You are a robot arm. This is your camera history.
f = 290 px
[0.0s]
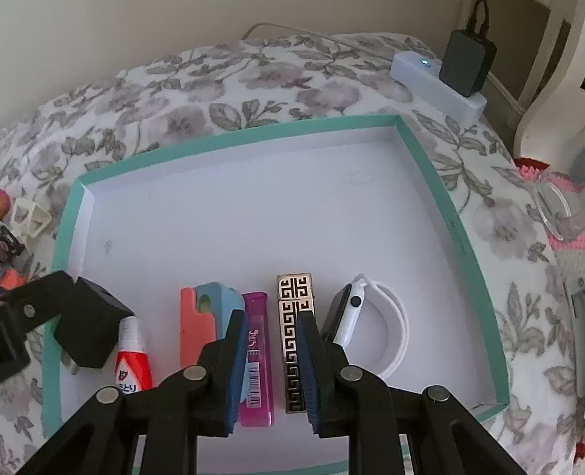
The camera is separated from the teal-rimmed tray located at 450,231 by eighteen centimetres.
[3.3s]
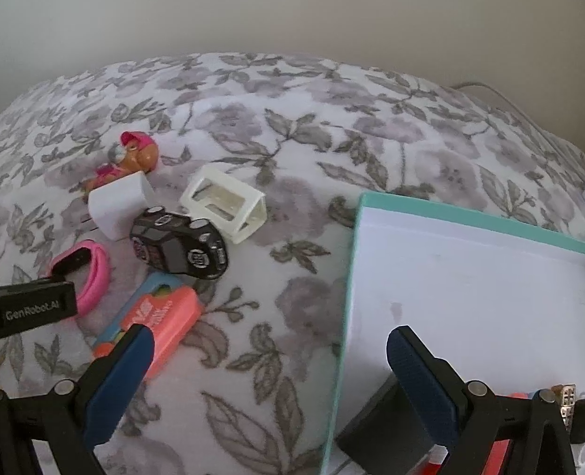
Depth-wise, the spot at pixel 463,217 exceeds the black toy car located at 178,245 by three centimetres.
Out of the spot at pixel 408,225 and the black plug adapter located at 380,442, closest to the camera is the black plug adapter located at 380,442.
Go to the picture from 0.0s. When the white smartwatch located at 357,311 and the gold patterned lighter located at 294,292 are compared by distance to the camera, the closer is the white smartwatch.
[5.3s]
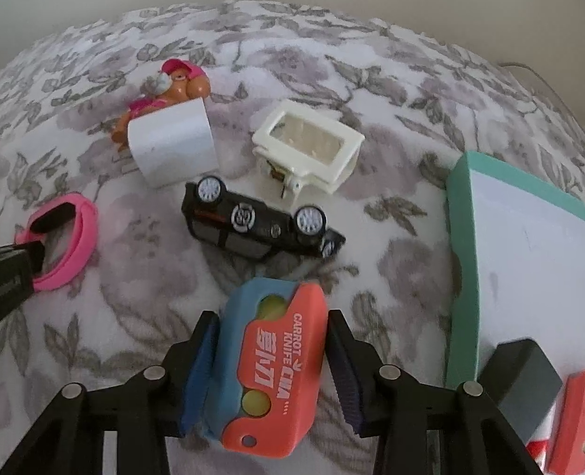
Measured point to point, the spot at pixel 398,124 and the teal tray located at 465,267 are twelve centimetres apart.
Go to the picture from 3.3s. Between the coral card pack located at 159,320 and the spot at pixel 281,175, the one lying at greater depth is the spot at pixel 281,175.
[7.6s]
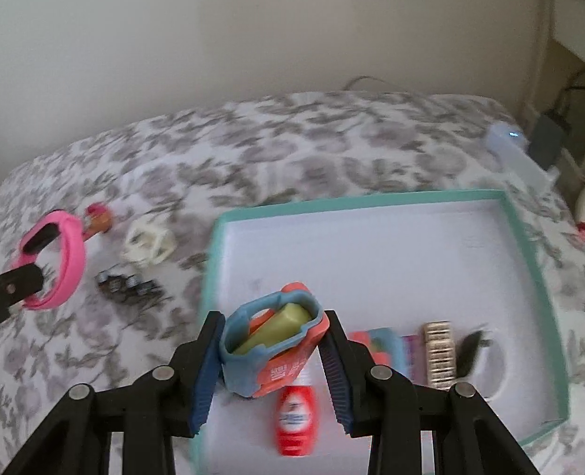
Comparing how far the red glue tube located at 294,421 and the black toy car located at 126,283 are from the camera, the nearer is the red glue tube.
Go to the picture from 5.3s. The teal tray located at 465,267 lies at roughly twelve centimetres from the camera.
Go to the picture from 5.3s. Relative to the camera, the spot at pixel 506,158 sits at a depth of eighteen centimetres.
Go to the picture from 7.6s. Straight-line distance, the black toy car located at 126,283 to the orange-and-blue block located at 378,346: twenty-two centimetres.
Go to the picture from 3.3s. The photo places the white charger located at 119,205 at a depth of sixteen centimetres.
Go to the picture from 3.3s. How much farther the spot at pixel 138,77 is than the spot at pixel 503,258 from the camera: seventeen centimetres.
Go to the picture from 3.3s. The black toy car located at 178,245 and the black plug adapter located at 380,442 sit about fourteen centimetres from each other.
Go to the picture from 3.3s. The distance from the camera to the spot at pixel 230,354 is fifteen centimetres.
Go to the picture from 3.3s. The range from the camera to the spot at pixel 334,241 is nineteen centimetres.
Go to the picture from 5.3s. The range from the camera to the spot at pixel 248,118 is eighteen centimetres.
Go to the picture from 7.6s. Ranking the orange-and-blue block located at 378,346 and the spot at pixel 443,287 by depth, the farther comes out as the spot at pixel 443,287.
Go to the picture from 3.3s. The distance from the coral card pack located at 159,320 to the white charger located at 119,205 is eight centimetres.
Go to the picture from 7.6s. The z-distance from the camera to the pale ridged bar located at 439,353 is eighteen centimetres.
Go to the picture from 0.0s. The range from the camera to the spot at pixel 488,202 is twenty-one centimetres.
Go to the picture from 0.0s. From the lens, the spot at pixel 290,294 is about sixteen centimetres away.
